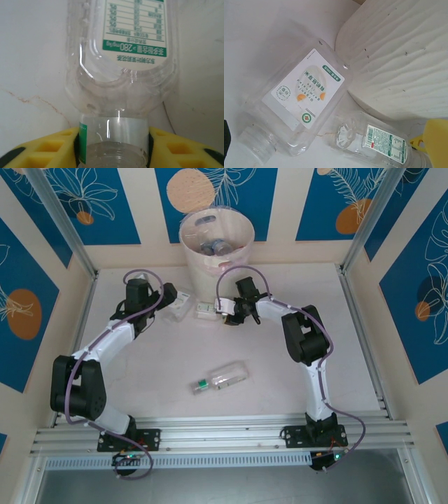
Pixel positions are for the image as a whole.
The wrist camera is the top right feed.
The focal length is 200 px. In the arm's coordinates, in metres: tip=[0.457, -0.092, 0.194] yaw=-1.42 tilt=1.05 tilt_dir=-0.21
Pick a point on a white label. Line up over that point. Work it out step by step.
White label: pixel (307, 96)
Spot straight below the gripper: (259, 146)
Gap right in the image: about 0.047 m
Gap up in the image: about 0.055 m
Image right, in the arm's axes = (cos(yaw), sin(yaw)) = (cos(-1.42), sin(-1.42)) = (0.150, -0.989)
Image up, in the arm's axes = (-sin(yaw), cos(yaw)) = (0.989, 0.150)
Move = gap right * image right + gap up * image up = 0.047 * (0.150, -0.989) + 0.055 * (0.989, 0.150) = (0.061, -0.038) m
Goal = tip + move = (0.457, -0.092) + (0.061, -0.038) = (0.518, -0.130) m
Length of the move = sqrt(0.061^2 + (-0.038)^2) = 0.072 m
Lined up already (within 0.02 m)? 0.072 >= 0.02, so no
